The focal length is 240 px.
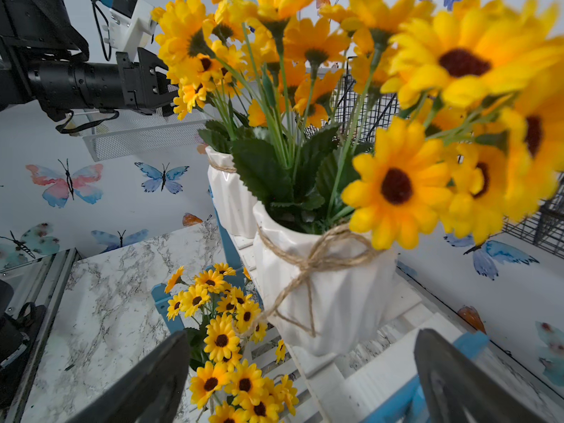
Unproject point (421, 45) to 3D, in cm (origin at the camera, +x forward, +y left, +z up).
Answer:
(6.1, -3.8, 4.2)

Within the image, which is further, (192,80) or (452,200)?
(192,80)

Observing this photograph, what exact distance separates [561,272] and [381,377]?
400 mm

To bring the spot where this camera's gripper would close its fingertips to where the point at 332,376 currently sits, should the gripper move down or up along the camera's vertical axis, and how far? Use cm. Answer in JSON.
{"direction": "down", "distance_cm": 3.8}

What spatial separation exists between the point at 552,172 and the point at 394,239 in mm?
42

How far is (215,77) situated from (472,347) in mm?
226

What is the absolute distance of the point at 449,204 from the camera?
0.07 m

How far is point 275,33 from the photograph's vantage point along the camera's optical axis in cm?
10.1

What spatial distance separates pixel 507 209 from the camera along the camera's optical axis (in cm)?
6.1

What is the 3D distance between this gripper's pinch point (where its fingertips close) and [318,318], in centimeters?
3.0

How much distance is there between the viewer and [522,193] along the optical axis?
5.8cm

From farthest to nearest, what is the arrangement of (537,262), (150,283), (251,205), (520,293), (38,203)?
(38,203), (150,283), (520,293), (537,262), (251,205)

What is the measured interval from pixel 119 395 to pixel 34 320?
2.132ft

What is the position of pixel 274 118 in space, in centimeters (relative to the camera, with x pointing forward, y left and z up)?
(13.3, 0.4, 4.9)

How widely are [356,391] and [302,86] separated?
0.528 feet

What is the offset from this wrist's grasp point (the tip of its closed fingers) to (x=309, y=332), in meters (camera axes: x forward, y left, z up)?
(0.028, -0.008, -0.009)

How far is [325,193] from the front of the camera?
0.13 meters

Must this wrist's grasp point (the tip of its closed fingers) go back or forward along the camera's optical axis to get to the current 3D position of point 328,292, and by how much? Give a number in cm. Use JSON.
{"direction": "forward", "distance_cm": 2.0}

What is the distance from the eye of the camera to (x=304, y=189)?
0.15 m

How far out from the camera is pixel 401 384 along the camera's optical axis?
0.409 ft

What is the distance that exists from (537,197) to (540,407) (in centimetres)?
49.9

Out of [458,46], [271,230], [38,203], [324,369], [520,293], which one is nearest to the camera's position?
[458,46]

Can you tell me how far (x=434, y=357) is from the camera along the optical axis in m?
0.08

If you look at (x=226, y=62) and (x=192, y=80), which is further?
(x=192, y=80)

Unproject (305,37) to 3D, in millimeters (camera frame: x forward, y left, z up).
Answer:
(114, -12, 78)

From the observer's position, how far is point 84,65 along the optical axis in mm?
319

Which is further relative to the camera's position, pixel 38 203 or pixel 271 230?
pixel 38 203
